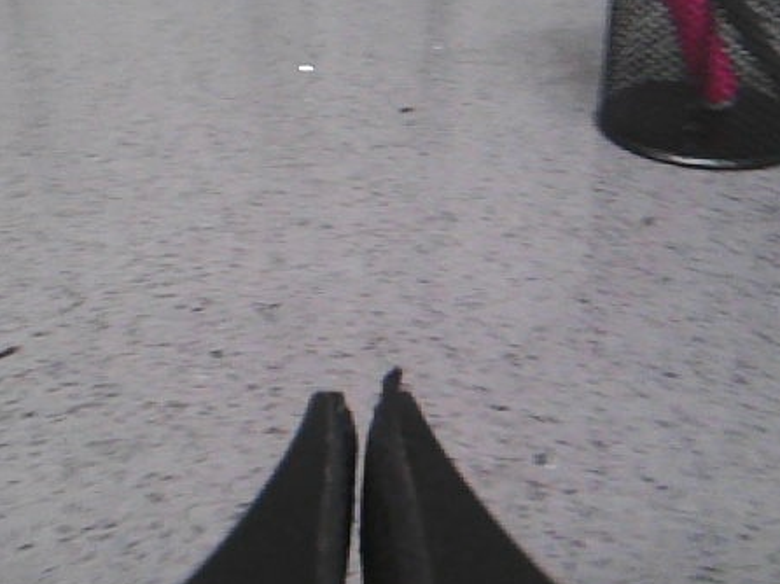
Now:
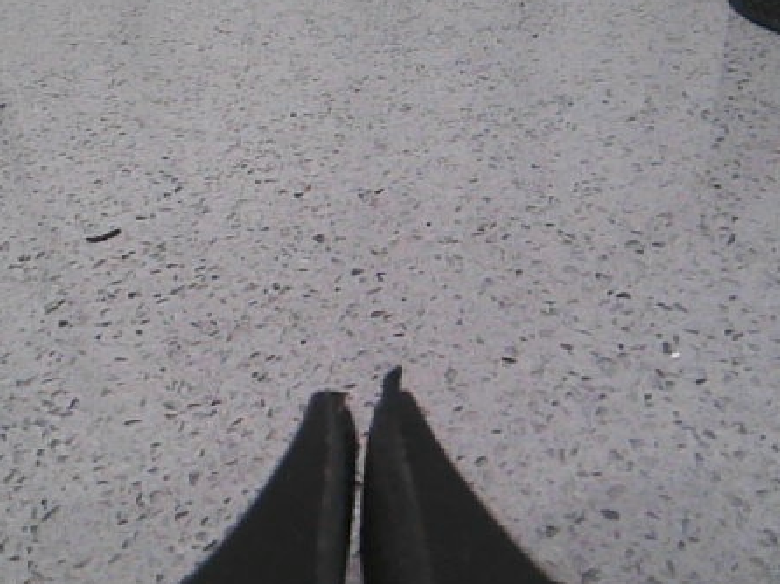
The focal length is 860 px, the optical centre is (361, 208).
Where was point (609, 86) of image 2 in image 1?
[490, 203]
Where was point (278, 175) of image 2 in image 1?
[179, 290]
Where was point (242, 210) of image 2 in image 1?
[141, 326]
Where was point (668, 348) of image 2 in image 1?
[542, 460]
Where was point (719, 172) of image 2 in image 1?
[587, 287]
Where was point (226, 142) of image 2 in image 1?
[127, 256]
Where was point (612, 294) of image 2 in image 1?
[492, 407]
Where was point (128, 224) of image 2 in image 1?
[25, 341]
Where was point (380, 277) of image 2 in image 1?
[276, 392]
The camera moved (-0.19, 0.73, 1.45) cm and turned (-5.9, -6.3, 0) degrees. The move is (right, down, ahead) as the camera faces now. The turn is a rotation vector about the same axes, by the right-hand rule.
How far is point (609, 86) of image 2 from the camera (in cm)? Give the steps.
In image 1: (490, 203)
Lens distortion: small
With the camera's turn undone = (490, 203) rotated by (5.9, 6.3, 0) degrees = (590, 113)
Disparity in y = 113 - 86 = 27 px
Pixels from centre = 113 - 208 = -95 px
Depth = (focal length * move down - pixels from centre * move ahead) / disparity = (860 * 0.73 - (-95) * 1.45) / 27 = (627.8 - (-137.75)) / 27 = 765.55 / 27 = 28.4 cm
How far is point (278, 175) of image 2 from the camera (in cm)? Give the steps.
In image 1: (179, 290)
Lens distortion: small
With the camera's turn undone = (179, 290) rotated by (5.9, 6.3, 0) degrees = (277, 200)
Disparity in y = 200 - 175 = 25 px
Pixels from centre = 200 - 208 = -8 px
Depth = (focal length * move down - pixels from centre * move ahead) / disparity = (860 * 0.73 - (-8) * 1.45) / 25 = (627.8 - (-11.6)) / 25 = 639.4 / 25 = 25.6 cm
